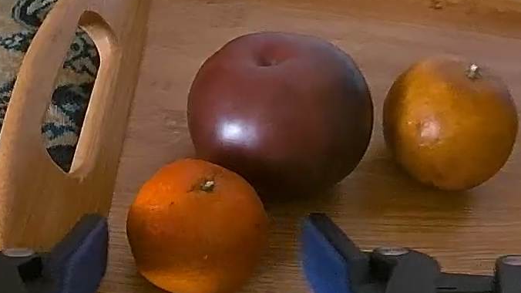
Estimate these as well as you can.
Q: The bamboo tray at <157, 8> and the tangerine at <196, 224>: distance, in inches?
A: 6.3 in.
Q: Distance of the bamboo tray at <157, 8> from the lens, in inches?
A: 11.5 in.
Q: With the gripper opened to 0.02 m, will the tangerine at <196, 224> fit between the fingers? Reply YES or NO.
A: NO.
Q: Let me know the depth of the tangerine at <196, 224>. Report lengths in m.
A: 0.156 m.
